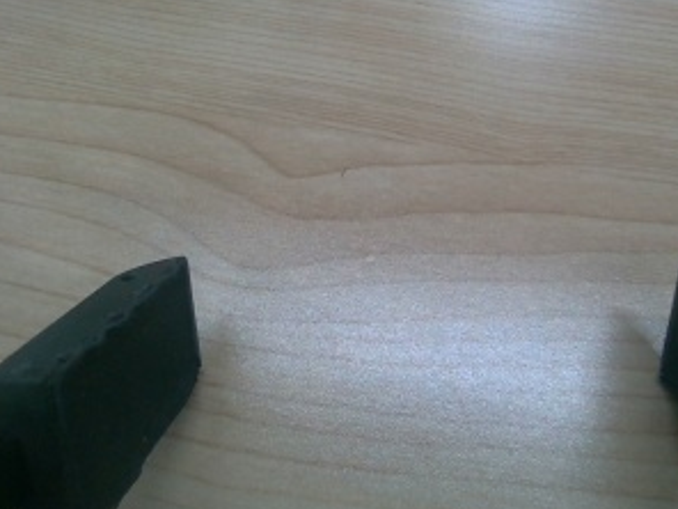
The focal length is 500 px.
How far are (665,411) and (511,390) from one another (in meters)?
0.030

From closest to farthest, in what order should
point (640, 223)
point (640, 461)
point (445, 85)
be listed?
point (640, 461) < point (640, 223) < point (445, 85)

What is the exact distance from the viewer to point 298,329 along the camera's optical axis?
106 mm

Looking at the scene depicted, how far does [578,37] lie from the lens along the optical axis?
134mm

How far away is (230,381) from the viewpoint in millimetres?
102

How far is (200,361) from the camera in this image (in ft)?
0.337

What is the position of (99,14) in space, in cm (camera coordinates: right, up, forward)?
(-7.0, 7.0, 15.2)

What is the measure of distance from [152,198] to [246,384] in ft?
0.168

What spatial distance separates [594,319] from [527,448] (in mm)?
31

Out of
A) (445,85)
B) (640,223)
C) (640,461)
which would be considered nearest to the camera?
(640,461)

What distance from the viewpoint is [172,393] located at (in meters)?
0.082

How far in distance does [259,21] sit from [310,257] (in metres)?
0.078

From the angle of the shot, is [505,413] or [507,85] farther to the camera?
[507,85]

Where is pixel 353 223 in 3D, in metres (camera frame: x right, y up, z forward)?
(0.004, 0.007, 0.115)

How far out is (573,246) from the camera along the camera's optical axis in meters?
0.108

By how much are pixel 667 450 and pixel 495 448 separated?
0.107 feet

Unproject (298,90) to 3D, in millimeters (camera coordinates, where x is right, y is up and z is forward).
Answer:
(-10, 44, 133)

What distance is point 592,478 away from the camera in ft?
0.288

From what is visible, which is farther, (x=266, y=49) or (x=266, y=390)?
(x=266, y=49)

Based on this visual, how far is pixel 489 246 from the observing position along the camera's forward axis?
11.0 cm

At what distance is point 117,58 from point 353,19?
6.7cm

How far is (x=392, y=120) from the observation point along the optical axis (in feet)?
0.415

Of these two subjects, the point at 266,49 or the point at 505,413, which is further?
the point at 266,49
